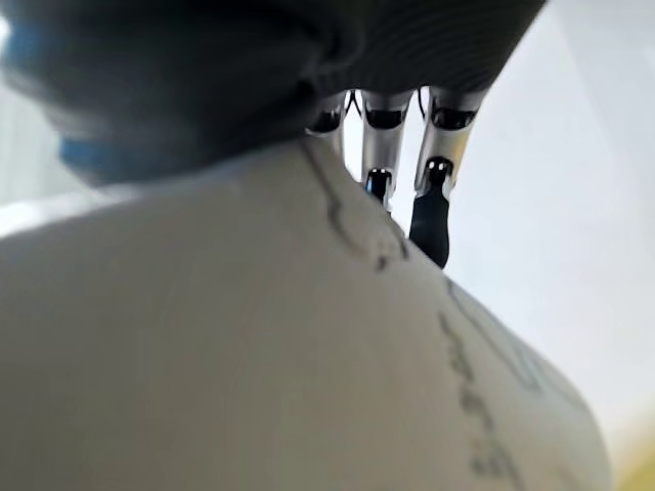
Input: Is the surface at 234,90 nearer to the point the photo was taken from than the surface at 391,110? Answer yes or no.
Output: yes
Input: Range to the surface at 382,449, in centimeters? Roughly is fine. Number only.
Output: 9
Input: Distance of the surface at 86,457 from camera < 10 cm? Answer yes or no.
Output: yes
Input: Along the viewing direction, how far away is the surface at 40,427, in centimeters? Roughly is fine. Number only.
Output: 6
